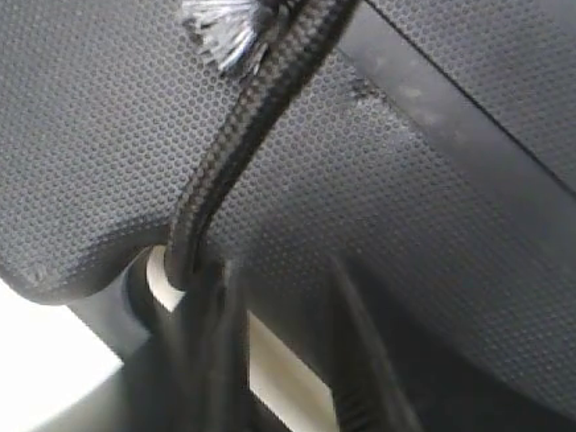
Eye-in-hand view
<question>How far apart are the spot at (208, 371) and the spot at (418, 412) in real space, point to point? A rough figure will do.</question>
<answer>Around 3 cm</answer>
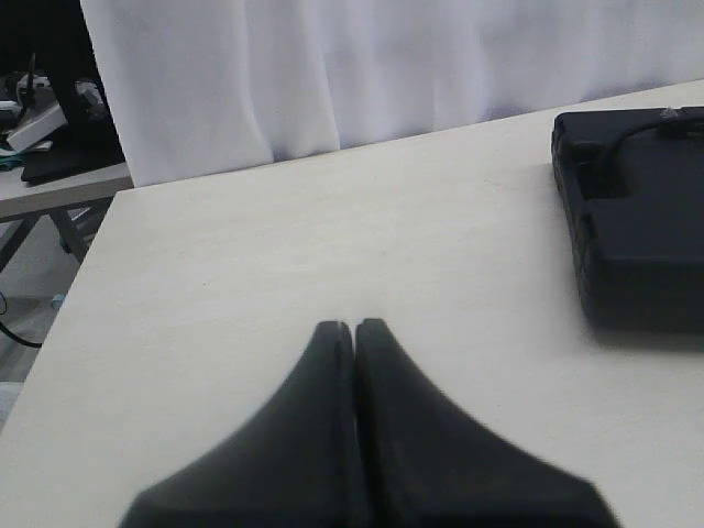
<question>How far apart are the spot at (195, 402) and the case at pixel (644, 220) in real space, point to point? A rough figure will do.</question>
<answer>Around 31 cm</answer>
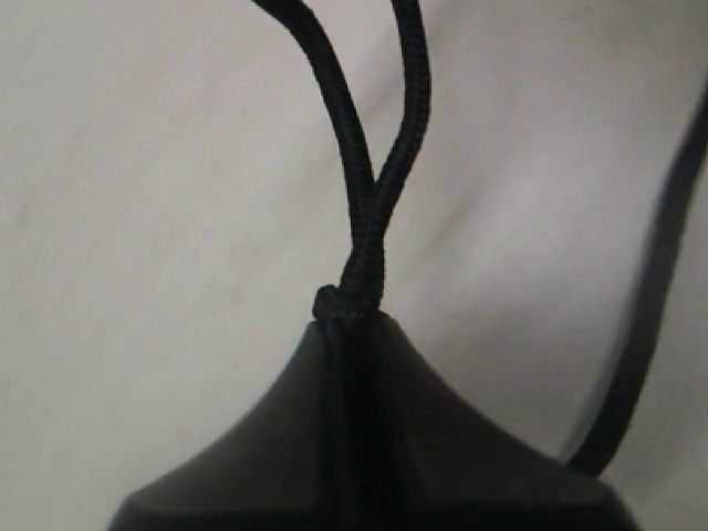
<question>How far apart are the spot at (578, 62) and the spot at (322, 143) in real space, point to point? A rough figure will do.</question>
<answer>Around 10 cm</answer>
